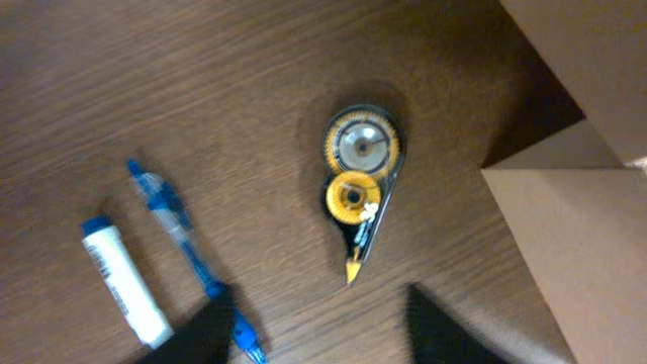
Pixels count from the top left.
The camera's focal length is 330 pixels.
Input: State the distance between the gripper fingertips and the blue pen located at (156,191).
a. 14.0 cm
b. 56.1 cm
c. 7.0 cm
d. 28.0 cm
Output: a
